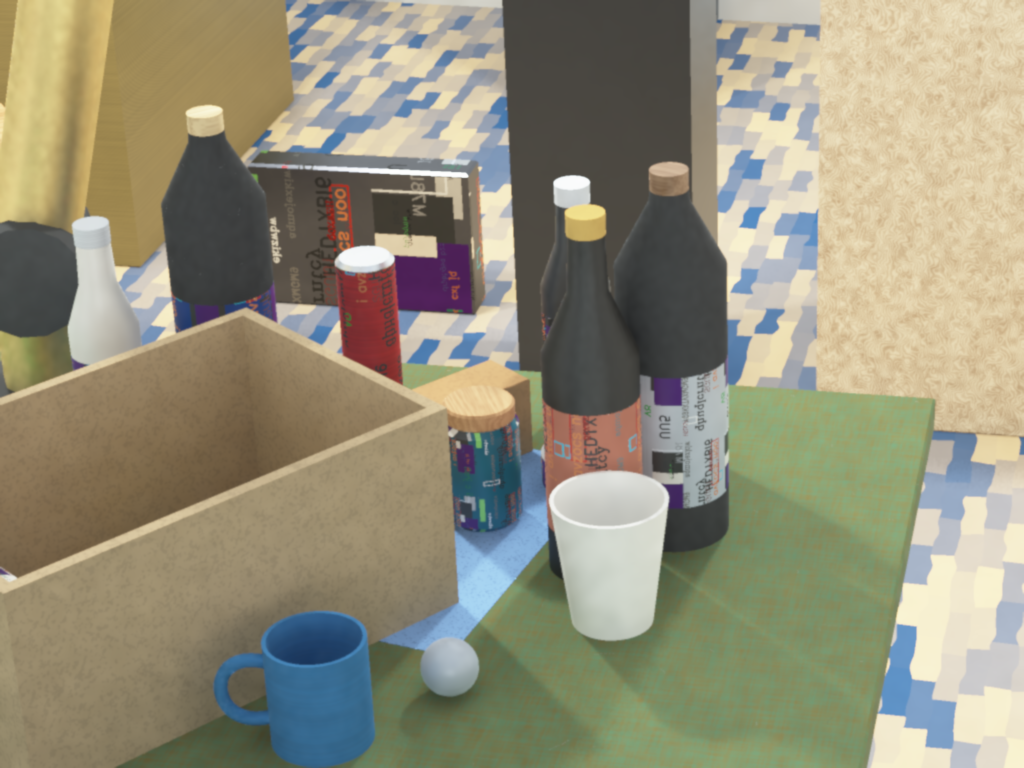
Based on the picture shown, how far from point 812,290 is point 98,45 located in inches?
77.84

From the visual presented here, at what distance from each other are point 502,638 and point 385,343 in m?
0.429

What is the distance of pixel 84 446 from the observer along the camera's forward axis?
77.25 inches

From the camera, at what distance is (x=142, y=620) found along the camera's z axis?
5.674 feet

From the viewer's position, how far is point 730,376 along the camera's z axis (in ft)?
11.917

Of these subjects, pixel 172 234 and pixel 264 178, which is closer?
pixel 172 234

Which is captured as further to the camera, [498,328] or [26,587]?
[498,328]

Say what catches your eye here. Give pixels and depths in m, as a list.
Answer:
- bottle [588,371]: 1.866 m

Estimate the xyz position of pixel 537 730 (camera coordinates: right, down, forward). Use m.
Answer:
(0.018, 0.247, 1.773)

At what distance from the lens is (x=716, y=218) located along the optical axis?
359.4 cm

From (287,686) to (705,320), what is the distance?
1.447 feet

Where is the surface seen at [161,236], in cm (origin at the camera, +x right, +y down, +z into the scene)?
(-58.8, -24.7, 416.6)

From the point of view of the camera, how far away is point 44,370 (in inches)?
86.93

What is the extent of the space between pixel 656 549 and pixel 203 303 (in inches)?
18.66

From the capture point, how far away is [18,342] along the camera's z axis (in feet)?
7.213

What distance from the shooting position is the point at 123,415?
1978mm

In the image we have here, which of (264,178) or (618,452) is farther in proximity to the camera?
(264,178)

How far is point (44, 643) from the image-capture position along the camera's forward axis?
167.9 centimetres
